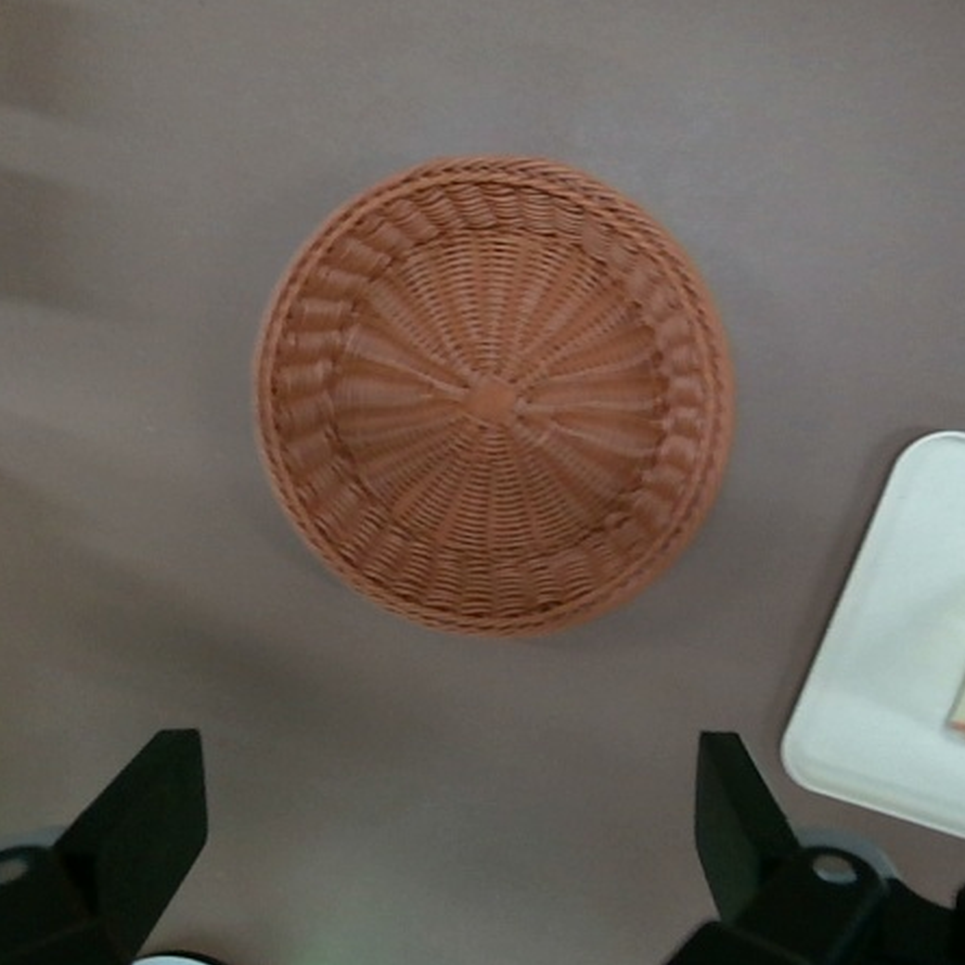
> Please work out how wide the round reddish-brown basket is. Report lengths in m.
0.289 metres
